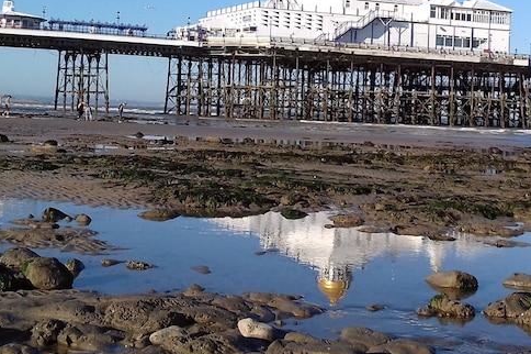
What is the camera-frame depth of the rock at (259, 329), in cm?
740.4
